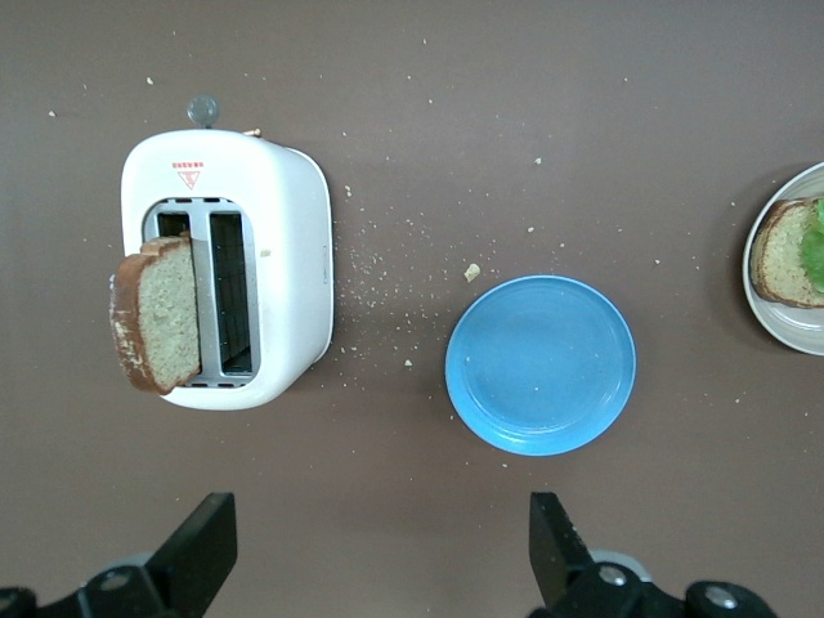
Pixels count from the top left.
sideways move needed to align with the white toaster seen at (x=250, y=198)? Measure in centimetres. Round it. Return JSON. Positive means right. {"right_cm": -11}
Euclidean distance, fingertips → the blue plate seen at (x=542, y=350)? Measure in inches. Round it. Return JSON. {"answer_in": 16}
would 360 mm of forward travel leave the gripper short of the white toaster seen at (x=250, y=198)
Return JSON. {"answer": false}
